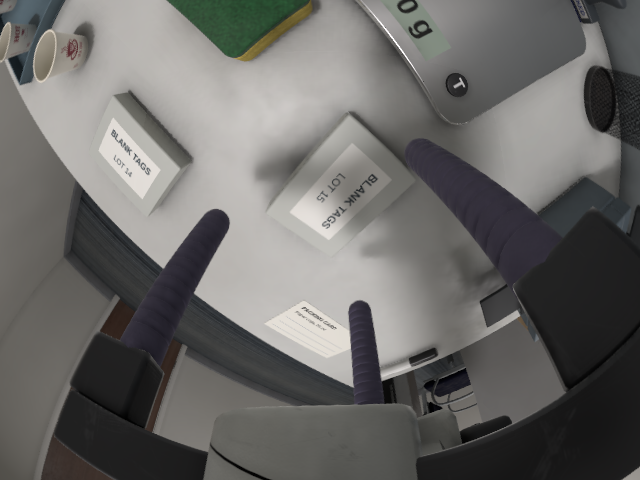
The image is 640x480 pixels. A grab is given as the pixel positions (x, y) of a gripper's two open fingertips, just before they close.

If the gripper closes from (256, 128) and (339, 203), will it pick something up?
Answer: No

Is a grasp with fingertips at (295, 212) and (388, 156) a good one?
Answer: No

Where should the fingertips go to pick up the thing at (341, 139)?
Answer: [[293, 151], [376, 219]]

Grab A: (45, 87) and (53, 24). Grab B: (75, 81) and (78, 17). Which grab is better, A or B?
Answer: B

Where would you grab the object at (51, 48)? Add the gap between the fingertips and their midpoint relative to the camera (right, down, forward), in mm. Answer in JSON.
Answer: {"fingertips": [[62, 88], [74, 19]], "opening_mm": 73, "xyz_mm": [-243, -179, 82]}

